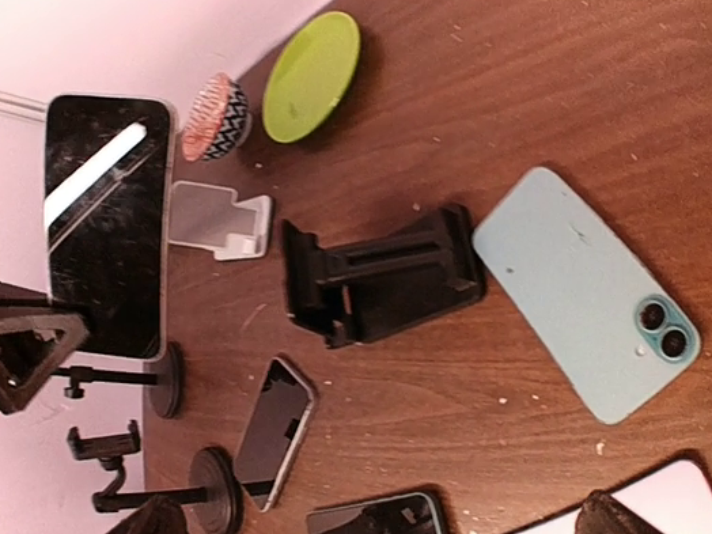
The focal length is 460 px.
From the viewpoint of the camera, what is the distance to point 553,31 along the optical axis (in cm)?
26.8

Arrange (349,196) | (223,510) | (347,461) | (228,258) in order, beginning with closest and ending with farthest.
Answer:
1. (347,461)
2. (349,196)
3. (223,510)
4. (228,258)

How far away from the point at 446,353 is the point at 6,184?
0.779m

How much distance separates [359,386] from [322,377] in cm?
4.4

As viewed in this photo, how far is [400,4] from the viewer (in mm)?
388

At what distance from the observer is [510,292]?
0.261m

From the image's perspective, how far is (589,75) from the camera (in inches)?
9.70

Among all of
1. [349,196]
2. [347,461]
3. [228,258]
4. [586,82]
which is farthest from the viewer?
[228,258]

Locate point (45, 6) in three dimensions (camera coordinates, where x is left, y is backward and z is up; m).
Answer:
(0.421, -0.457, 0.354)

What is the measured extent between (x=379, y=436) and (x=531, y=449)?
0.121m

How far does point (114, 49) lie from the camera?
1.867ft

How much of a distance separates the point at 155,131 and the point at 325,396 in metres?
0.254

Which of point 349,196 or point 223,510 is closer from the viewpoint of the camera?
point 349,196

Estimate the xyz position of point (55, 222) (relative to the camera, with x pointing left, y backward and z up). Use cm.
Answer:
(15.9, -20.8, 2.5)

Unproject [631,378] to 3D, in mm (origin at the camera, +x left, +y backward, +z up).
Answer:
(-139, -200, -56)

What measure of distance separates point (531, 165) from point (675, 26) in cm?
13.3

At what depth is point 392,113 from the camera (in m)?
0.371

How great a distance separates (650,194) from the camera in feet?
0.698

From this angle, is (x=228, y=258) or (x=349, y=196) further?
(x=228, y=258)

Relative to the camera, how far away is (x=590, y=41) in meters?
0.248

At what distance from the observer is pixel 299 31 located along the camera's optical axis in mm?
474

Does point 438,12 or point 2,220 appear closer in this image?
point 438,12

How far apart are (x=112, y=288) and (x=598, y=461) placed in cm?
27.9
